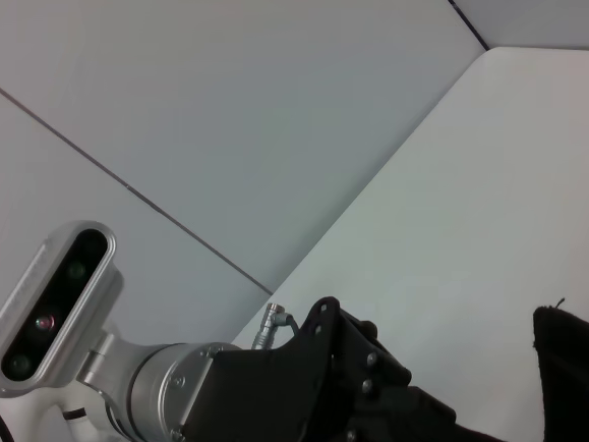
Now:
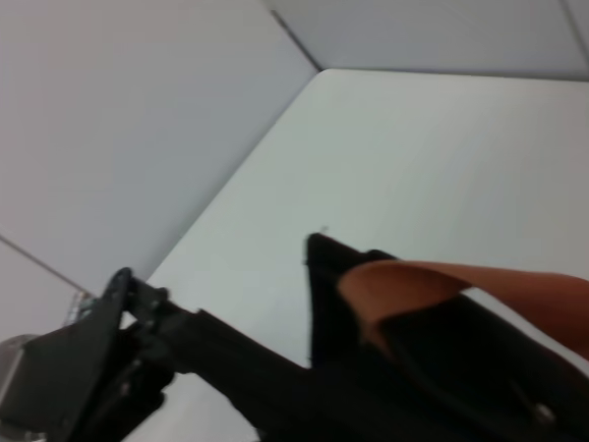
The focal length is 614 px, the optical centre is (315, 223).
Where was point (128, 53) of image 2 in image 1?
[290, 35]
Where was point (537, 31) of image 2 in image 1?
out of view
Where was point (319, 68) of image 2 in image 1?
[487, 47]
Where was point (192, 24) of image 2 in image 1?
[355, 3]
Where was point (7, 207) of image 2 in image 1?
[173, 187]
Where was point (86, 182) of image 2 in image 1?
[245, 165]
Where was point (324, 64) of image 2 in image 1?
[491, 42]
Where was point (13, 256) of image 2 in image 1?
[176, 234]
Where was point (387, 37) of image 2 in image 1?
[575, 10]
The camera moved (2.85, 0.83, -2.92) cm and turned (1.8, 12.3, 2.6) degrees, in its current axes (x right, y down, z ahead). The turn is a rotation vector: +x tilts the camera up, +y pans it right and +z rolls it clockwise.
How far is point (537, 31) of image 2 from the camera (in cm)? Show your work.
Same point in image 1: out of view, so can't triangulate
Depth ~ 49.7 cm
